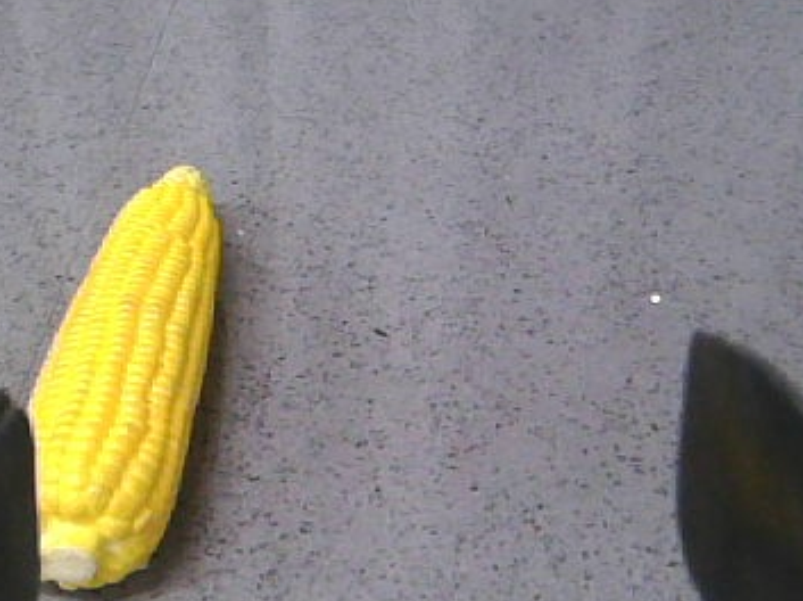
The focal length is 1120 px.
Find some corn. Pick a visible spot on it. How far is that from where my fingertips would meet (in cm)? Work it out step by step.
Where the fingertips would meet: pixel (371, 463), depth ≈ 11.7 cm
Corn: pixel (119, 381), depth ≈ 32.8 cm
Forward = object depth - fingertip depth = 32.8 - 11.7 = 21.1 cm
Right of the fingertips ≈ -6.8 cm
Down from the fingertips ≈ 3.4 cm
Distance = √(forward² + right² + down²) = √(21.1² + (-6.8)² + 3.4²) = 22.4 cm
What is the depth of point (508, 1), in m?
0.63
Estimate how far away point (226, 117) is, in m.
0.53
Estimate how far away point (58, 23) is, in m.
0.61
